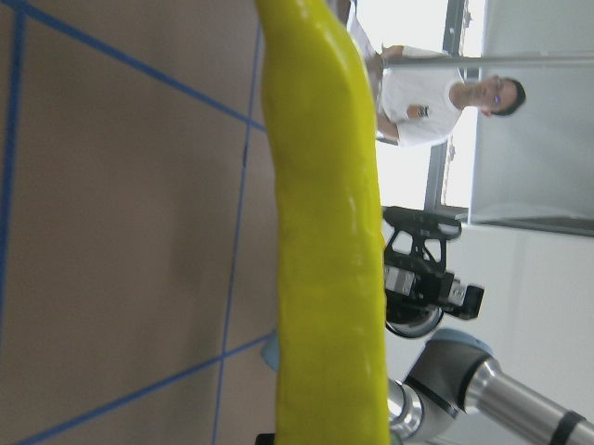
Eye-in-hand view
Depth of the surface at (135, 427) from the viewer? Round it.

59 centimetres.

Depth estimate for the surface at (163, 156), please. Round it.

57 centimetres.

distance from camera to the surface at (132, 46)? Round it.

49 centimetres.

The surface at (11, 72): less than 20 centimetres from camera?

No.

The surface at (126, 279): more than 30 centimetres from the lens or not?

Yes.

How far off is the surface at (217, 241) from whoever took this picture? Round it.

72 centimetres.

